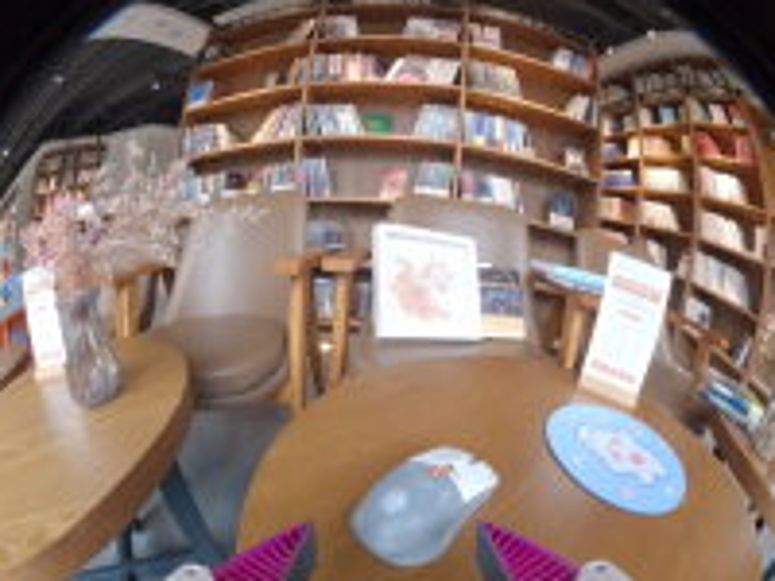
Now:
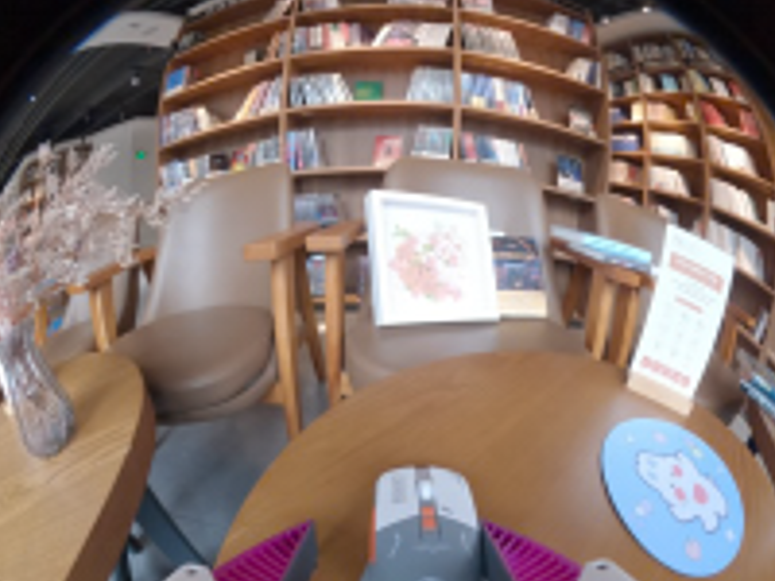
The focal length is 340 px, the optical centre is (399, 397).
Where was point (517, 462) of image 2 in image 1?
[479, 422]
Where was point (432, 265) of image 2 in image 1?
[426, 290]
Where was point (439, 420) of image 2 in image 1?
[424, 394]
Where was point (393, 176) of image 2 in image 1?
[397, 210]
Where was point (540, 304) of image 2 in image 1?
[519, 327]
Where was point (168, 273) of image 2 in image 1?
[189, 279]
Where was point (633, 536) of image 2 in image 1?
[570, 475]
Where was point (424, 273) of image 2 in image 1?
[419, 296]
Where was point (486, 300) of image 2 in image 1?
[471, 322]
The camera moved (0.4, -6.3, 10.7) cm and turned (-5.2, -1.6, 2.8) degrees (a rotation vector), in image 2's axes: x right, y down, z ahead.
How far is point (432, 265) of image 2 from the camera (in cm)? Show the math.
In image 1: (426, 290)
Lens distortion: too large to triangulate
Depth by eye ≈ 68.2 cm
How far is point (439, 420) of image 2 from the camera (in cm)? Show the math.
In image 1: (424, 394)
Lens distortion: small
Corrected for the turn = (424, 394) rotated by (5.2, 1.6, -2.8) degrees = (433, 362)
Parallax in y = 362 - 420 = -58 px
Pixels from centre = 362 - 397 = -35 px
Depth = (focal length × move down - pixels from centre × move ahead) / parallax = (340 × (-6.3) - (-35) × 10.7) / (-58) = (-2142 - (-374.5)) / (-58) = -1767.5 / (-58) = 30.5 cm
